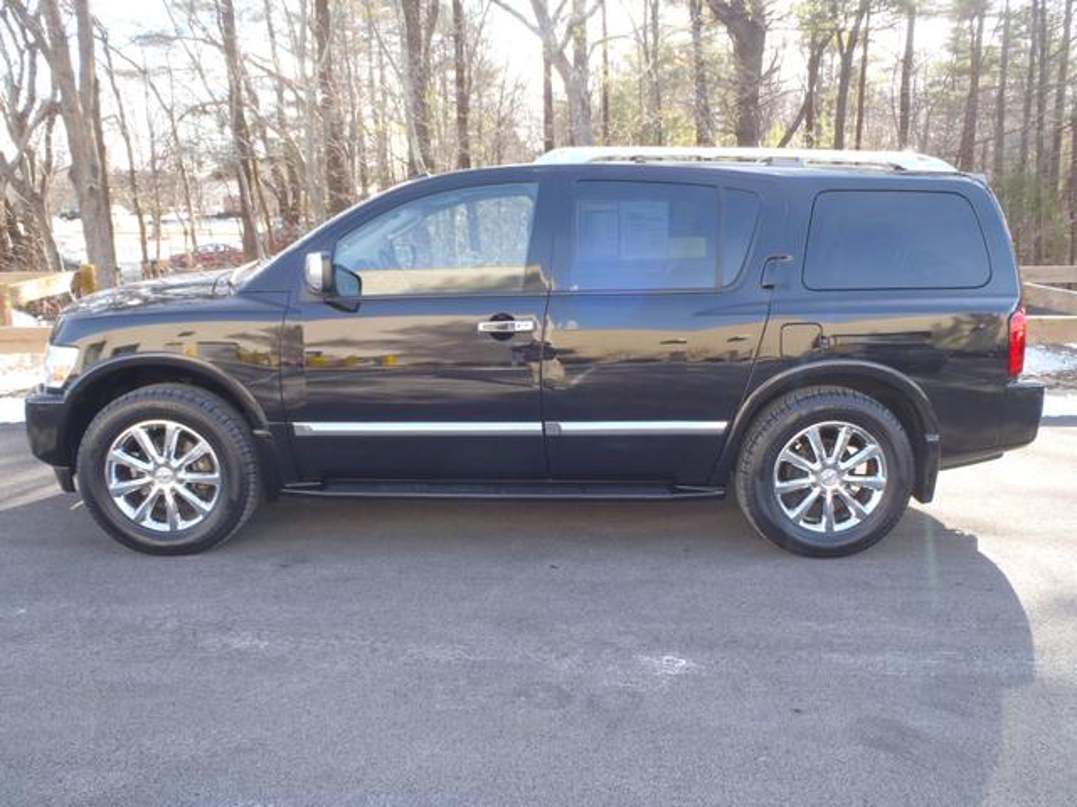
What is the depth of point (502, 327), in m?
3.938
